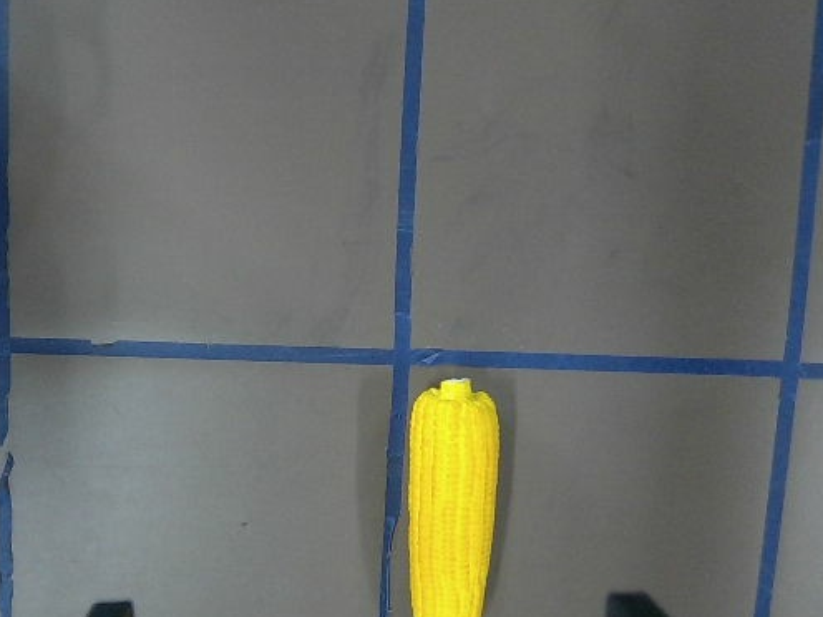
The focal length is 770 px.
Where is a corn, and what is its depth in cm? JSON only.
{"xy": [455, 435], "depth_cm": 42.6}
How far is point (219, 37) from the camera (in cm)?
44.4
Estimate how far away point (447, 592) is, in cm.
43.8
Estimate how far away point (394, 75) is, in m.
0.445
